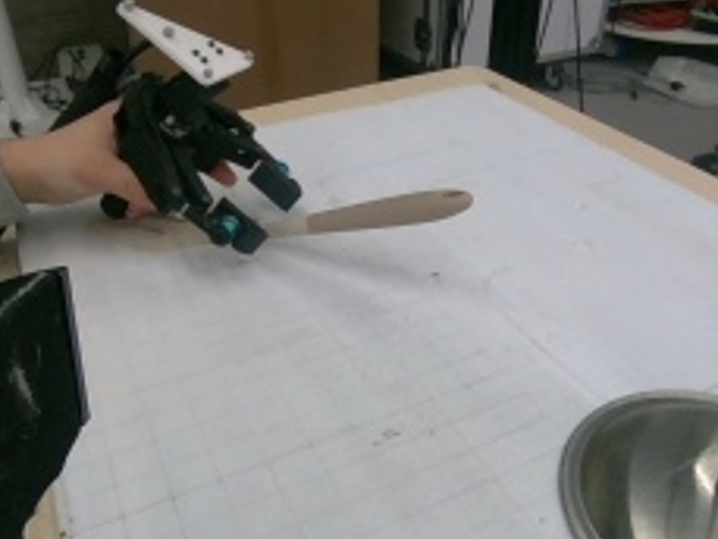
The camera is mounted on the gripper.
how far is it the surface at (418, 17) to the surface at (697, 220)
[centimeters] Leave out the unit.
223.8
Work out how far the surface at (487, 111) is from the camera's viewpoint. [centimeters] Leave out the unit.
71.1
The surface at (697, 220) vs the surface at (208, 57): how much deeper into the scene is the first? [centimeters] Leave out the unit.
9.2
If I drew a straight line from the surface at (594, 368) to the surface at (669, 20), how long would it be? [centimeters] Leave out the unit.
343.4
